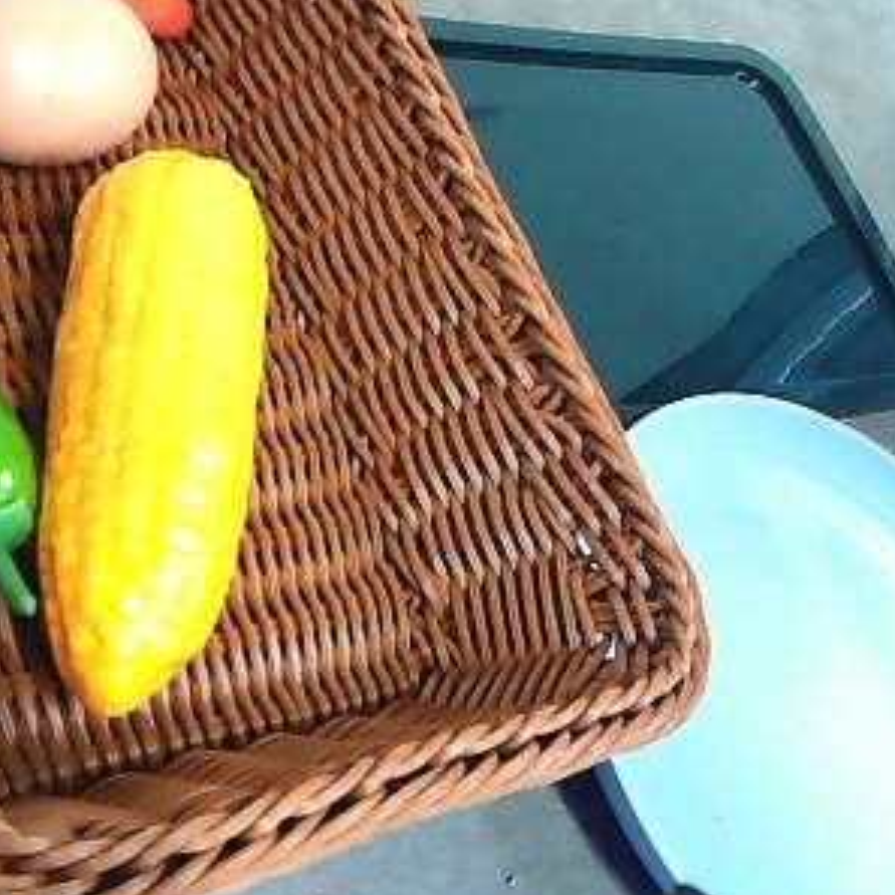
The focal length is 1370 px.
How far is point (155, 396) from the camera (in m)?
0.284
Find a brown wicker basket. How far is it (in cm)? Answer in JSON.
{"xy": [465, 616], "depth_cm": 34.2}
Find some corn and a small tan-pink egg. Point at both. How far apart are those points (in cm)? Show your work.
Corn: pixel (158, 351), depth ~ 28.9 cm
Small tan-pink egg: pixel (37, 58), depth ~ 32.2 cm
Difference across the image ~ 8.1 cm
Depth difference = 32.2 - 28.9 = 3.3 cm
Straight-line distance = sqrt(difference across the image**2 + depth difference**2) = sqrt(8.1**2 + 3.3**2) = 8.7 cm
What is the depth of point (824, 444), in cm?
45.3
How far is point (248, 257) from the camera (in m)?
0.316
